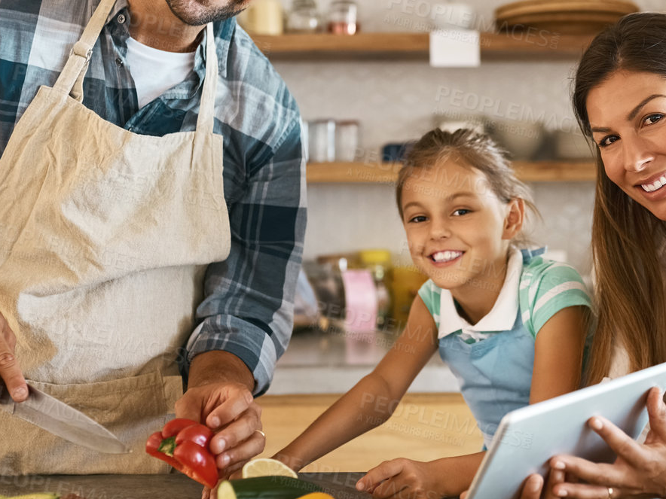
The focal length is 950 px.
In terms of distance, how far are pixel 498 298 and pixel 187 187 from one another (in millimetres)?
579

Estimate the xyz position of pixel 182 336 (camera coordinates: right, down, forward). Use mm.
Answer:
(-265, 154, 1761)

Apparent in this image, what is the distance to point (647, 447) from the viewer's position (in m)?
1.14

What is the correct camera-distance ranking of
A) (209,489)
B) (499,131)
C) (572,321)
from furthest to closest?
(499,131) > (572,321) > (209,489)

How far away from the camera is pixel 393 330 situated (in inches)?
126

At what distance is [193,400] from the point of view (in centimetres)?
149

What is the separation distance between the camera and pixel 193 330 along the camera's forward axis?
5.83 feet

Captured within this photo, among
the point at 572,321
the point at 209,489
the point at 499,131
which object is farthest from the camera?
the point at 499,131

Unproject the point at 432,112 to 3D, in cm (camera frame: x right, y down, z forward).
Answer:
(36, -50, 342)

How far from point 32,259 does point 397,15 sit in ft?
6.79

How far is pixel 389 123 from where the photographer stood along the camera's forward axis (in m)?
3.43

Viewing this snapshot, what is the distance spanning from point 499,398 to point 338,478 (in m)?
0.43

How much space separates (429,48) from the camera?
3100 mm

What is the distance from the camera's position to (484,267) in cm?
170

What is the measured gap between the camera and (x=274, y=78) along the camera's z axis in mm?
1855

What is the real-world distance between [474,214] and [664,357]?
0.41 m

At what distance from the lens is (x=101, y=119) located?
165cm

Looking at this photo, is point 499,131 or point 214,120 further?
point 499,131

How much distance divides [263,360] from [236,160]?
0.38 meters

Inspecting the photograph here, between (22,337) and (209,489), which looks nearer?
(209,489)

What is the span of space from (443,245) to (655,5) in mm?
2155

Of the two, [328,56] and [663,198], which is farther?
[328,56]

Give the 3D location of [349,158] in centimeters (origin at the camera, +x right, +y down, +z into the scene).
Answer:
(6, -31, 329)
